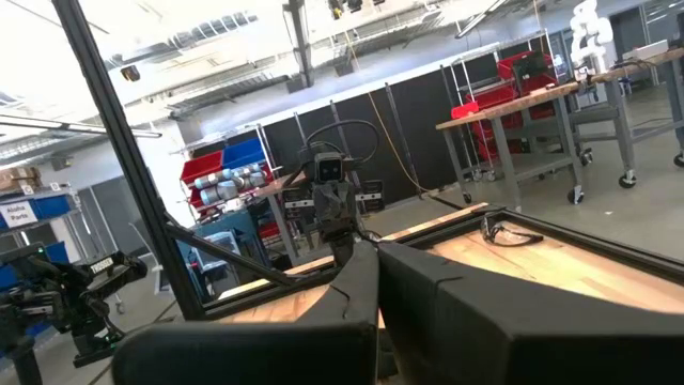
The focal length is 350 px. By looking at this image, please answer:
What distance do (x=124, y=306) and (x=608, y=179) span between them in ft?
15.978

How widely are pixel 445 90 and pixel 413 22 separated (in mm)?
1045

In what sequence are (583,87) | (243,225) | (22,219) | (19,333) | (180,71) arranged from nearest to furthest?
(19,333) → (243,225) → (583,87) → (22,219) → (180,71)

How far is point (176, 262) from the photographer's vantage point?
74.1cm

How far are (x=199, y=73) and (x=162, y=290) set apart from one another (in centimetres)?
287.0

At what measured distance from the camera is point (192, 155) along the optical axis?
15.737 ft

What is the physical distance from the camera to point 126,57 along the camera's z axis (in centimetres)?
371.4

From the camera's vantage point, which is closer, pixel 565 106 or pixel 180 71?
pixel 565 106

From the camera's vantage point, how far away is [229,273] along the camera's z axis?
2.633m

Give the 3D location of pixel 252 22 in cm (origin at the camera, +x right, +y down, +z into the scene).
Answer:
(-101.5, -192.4, 384.9)

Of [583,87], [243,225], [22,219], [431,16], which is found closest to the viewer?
[243,225]

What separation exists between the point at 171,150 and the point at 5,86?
178.1 centimetres

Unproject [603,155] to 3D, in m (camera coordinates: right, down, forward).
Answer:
(2.959, -0.446, 3.894)

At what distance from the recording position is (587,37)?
9.232 ft

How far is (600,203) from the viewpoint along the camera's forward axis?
108.80 inches

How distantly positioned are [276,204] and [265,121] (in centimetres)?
236.4

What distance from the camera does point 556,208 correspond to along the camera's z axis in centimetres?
298.0

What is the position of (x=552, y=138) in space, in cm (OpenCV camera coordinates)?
(217.0, -58.5, 356.7)

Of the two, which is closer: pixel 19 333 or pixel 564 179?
pixel 19 333

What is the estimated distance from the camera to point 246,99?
198.45 inches

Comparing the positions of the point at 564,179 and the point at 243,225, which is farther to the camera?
the point at 564,179

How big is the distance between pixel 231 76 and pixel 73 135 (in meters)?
2.165

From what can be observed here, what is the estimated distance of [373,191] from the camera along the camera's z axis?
0.633 m
